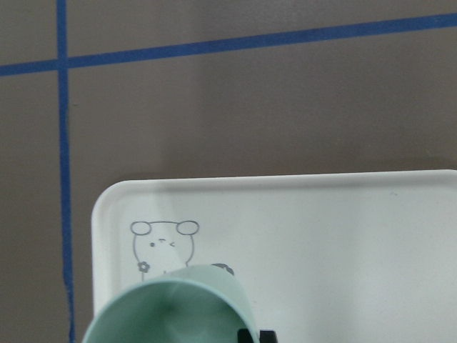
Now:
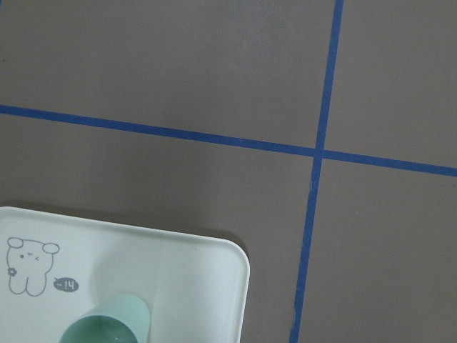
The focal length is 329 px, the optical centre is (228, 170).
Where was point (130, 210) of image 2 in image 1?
[286, 156]
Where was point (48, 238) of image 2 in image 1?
[181, 215]
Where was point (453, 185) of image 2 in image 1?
out of view
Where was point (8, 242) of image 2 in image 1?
[132, 229]
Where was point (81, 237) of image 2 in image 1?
[225, 206]
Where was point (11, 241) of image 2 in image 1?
[135, 228]
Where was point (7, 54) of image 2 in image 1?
out of view
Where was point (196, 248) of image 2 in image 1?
[399, 192]
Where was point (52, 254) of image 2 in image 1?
[191, 235]
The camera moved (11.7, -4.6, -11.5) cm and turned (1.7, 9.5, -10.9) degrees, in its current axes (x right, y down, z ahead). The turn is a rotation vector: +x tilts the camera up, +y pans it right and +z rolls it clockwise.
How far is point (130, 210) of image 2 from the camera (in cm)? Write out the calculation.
Same point in image 1: (286, 156)
Lens distortion: small
Corrected for the turn = (286, 156) rotated by (-1.7, -9.5, 10.9) degrees = (232, 172)
Disparity in x = 232 − 130 = 102 px
Pixels from centre = 232 − 228 = 4 px
Depth = (focal length × move right − pixels from centre × move ahead) / disparity = (329 × 11.7 − 4 × (-11.5)) / 102 = (3849.3 − (-46)) / 102 = 3895.3 / 102 = 38.2 cm
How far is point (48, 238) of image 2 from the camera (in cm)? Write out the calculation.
Same point in image 1: (181, 215)
Lens distortion: small
Corrected for the turn = (181, 215) rotated by (-1.7, -9.5, 10.9) degrees = (114, 212)
Disparity in x = 114 − 48 = 66 px
Pixels from centre = 114 − 228 = -114 px
Depth = (focal length × move right − pixels from centre × move ahead) / disparity = (329 × 11.7 − (-114) × (-11.5)) / 66 = (3849.3 − 1311) / 66 = 2538.3 / 66 = 38.5 cm
